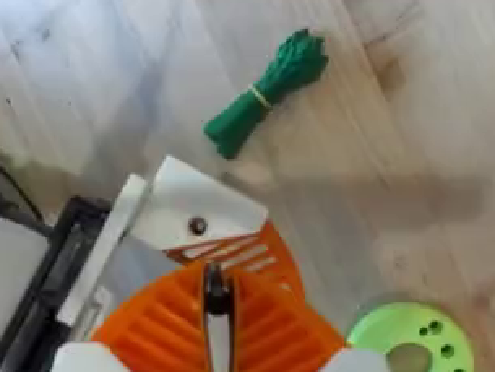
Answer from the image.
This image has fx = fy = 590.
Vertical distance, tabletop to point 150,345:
33.0 centimeters.
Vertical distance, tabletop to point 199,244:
17.5 centimeters.
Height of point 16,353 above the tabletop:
20.0 centimeters.
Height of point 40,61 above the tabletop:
0.0 centimeters.
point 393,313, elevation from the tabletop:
1.7 centimeters.
